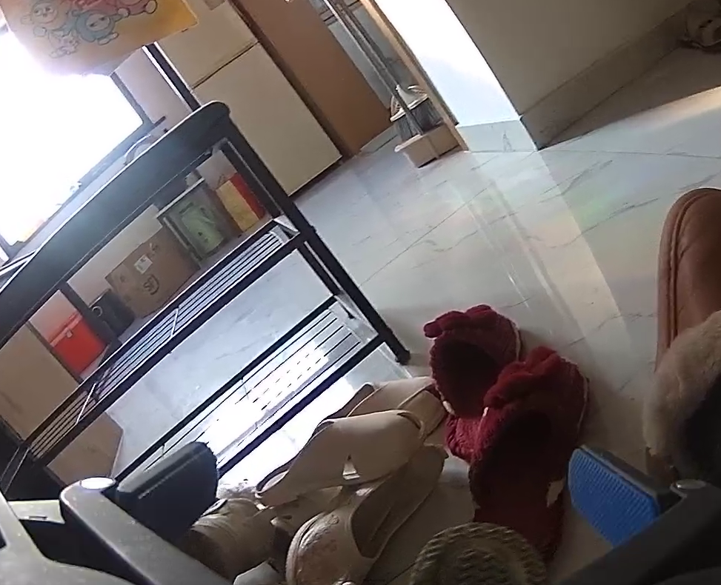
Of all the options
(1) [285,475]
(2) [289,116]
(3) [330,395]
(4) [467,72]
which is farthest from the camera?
(2) [289,116]

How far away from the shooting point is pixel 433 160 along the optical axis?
1.776 m

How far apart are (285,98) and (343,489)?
8.592ft

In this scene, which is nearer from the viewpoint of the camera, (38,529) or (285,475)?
(38,529)

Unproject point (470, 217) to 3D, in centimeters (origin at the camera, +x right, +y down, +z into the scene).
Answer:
(23.4, -16.3, 117.0)

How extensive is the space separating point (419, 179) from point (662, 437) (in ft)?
4.671

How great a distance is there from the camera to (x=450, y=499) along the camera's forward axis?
54.5cm

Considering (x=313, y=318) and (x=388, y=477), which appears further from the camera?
(x=313, y=318)

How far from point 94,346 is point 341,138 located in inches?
70.38

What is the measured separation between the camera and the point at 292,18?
2678 millimetres

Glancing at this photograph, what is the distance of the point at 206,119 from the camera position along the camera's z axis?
698mm

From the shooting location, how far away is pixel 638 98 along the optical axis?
1137 millimetres

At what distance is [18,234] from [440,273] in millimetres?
3118

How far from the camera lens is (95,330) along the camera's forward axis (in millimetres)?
2852

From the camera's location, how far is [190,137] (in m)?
0.696

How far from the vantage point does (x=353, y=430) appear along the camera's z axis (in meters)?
0.558

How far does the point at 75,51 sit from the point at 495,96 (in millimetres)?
941

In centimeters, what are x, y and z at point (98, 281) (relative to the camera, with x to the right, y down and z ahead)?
(-155.5, -8.4, 302.2)

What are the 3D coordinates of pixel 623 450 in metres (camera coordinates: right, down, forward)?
(0.240, 0.144, 0.452)

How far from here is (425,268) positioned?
3.596 feet

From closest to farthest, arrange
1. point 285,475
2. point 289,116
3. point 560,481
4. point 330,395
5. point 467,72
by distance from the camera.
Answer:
point 560,481 → point 285,475 → point 330,395 → point 467,72 → point 289,116

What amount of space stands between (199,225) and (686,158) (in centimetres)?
285.9

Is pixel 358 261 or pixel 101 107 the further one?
pixel 101 107
